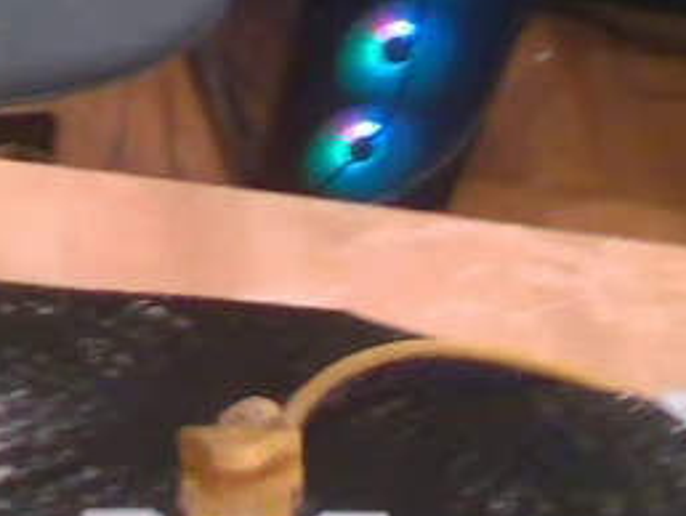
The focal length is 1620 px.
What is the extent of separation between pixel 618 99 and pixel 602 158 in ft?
0.520

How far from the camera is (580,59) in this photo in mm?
2426

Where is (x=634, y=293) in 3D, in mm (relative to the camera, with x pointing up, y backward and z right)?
(-16, -739, 131)

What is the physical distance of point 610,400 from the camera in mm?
562

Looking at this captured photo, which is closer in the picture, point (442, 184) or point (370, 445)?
point (370, 445)

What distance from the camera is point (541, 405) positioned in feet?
1.805

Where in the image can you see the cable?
[479, 352]

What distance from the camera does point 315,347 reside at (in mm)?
539

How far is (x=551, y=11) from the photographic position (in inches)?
96.98

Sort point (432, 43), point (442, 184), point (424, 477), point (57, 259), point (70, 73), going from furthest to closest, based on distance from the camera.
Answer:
point (442, 184) → point (432, 43) → point (70, 73) → point (57, 259) → point (424, 477)

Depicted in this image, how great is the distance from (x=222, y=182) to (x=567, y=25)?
2.565 feet

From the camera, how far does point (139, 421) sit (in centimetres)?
49.2

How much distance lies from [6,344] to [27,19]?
79.9 cm

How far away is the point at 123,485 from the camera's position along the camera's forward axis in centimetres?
47.2

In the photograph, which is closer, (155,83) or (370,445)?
(370,445)

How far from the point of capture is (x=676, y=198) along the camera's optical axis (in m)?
2.227

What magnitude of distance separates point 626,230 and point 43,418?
172.2cm

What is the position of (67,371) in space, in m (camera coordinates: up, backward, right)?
(-0.035, -0.499, -0.085)
